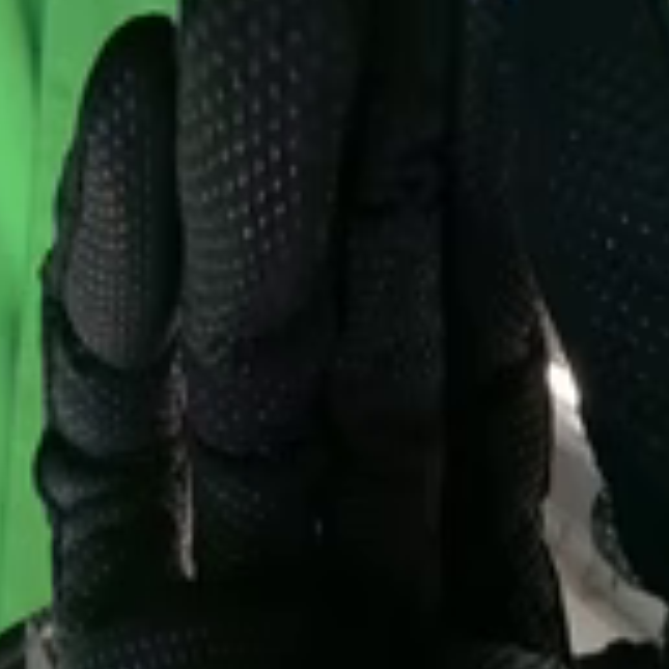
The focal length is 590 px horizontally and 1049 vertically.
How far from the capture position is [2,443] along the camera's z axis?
123.5cm

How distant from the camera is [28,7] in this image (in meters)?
1.09

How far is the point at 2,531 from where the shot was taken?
1.28 metres

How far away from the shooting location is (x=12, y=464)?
1262 mm

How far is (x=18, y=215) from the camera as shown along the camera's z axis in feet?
3.80

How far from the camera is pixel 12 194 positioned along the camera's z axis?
1.14 metres

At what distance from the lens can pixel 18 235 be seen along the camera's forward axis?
1168 mm
